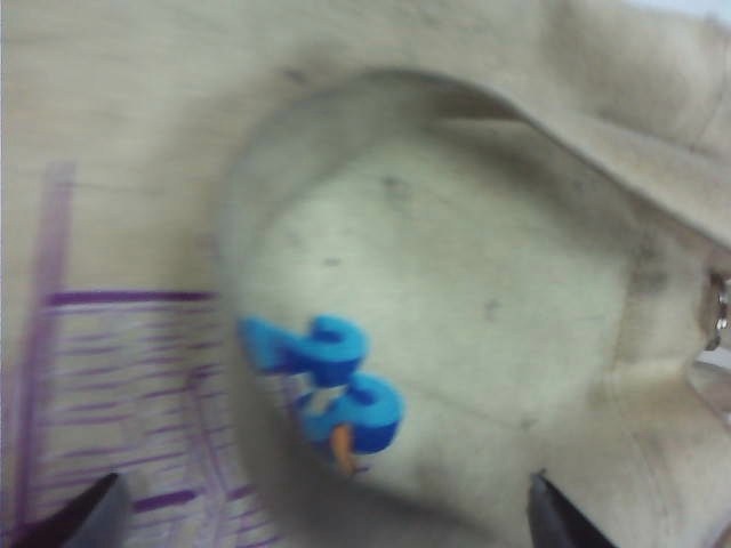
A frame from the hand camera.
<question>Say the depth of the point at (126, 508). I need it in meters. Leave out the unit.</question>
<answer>0.093</answer>
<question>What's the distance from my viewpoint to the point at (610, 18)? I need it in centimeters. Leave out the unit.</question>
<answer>17.0</answer>
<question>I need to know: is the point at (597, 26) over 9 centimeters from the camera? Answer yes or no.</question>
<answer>Yes.</answer>
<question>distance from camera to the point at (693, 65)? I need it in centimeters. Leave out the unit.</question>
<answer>18.4</answer>
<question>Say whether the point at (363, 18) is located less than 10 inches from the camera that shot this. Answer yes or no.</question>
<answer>Yes.</answer>
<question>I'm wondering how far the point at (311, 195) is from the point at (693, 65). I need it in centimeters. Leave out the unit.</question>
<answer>14.7</answer>
